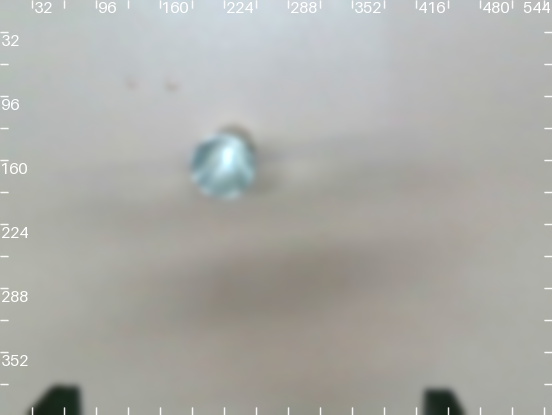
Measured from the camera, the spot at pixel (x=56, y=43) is five hundred twenty-seven millimetres away.
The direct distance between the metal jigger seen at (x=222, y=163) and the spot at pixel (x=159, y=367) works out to two hundred seventy-two millimetres.
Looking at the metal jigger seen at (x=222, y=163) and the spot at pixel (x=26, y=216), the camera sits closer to the metal jigger seen at (x=222, y=163).
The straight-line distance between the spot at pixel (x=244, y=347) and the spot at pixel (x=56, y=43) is three hundred forty-eight millimetres.
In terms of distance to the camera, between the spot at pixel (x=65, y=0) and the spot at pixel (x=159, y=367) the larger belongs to the spot at pixel (x=159, y=367).
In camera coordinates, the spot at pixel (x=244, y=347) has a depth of six hundred four millimetres.
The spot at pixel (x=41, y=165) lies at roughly five hundred fifty-five millimetres from the camera.
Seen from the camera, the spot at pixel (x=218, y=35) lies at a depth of five hundred twenty-six millimetres.
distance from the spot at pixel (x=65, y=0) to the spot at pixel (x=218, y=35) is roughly one hundred forty-two millimetres
